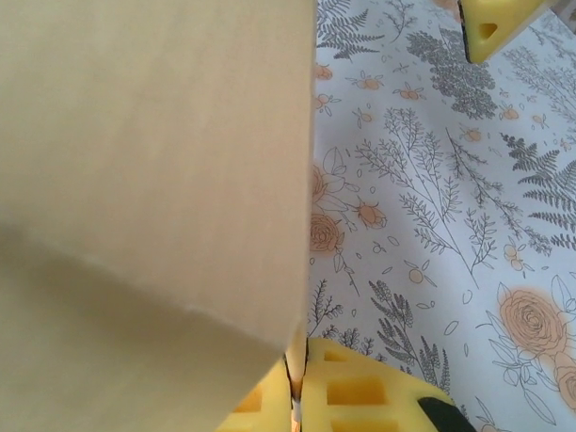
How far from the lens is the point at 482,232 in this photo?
0.25 meters

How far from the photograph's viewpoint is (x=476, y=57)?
0.11m

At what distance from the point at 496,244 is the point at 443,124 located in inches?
4.33

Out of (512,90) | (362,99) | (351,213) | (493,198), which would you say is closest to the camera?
(351,213)

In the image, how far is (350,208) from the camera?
0.24 m

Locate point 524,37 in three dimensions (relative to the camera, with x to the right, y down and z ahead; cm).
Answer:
(26.3, -19.9, 40.3)

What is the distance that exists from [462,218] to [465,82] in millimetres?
158

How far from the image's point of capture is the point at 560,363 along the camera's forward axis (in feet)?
0.69

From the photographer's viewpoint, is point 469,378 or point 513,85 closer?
point 469,378

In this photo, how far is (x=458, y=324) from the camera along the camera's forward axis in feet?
0.70

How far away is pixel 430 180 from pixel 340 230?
87 mm

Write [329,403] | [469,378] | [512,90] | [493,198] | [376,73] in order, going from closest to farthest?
[329,403]
[469,378]
[493,198]
[376,73]
[512,90]

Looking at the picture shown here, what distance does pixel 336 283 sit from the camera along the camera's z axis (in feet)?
0.70

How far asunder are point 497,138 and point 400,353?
210 mm

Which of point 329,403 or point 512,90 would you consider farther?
point 512,90

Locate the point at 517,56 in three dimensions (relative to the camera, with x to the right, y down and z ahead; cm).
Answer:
(24.0, -16.6, 37.9)

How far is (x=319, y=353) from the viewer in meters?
0.08

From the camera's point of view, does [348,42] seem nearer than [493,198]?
No

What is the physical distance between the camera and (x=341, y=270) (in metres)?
0.22

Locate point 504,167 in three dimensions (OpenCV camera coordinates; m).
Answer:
(0.172, -0.039, 0.289)

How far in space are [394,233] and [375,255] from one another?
0.075 feet

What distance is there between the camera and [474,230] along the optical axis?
251mm

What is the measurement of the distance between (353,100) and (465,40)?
0.20m
